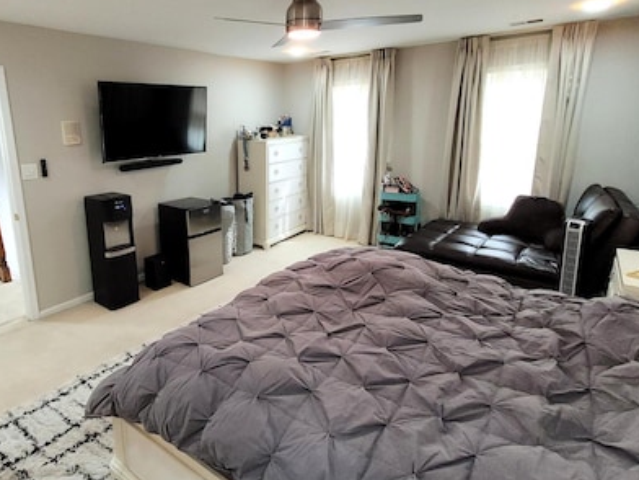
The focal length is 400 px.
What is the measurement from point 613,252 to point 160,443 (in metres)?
3.31

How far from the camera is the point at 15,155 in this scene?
2.73 meters

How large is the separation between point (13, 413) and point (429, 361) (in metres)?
2.31

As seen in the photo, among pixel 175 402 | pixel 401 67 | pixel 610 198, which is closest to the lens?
pixel 175 402

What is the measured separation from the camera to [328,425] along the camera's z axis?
4.42 feet

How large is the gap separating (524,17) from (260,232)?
3487 millimetres

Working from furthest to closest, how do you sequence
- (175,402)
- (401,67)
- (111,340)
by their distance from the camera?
(401,67), (111,340), (175,402)

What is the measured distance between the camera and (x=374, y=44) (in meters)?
4.45

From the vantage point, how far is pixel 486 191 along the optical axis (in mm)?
4837

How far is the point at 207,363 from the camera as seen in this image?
157 cm

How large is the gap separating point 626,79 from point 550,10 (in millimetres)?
1161

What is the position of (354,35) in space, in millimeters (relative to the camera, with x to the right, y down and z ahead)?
(297, -1962, 3770)

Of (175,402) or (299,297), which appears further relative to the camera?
(299,297)

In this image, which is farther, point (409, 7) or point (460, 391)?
point (409, 7)

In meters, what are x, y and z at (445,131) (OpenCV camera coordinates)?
(1.40, -1.29, 4.91)

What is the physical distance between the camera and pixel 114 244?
3.37 metres

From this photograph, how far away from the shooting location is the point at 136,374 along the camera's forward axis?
162 centimetres

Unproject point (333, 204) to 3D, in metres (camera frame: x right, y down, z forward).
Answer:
(0.13, -0.52, 5.75)

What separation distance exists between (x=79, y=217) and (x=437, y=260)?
10.9 feet

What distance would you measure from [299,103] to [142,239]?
10.0ft

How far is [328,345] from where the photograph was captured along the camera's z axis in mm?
1761

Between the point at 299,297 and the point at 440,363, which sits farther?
the point at 299,297

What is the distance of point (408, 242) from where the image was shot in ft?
13.6
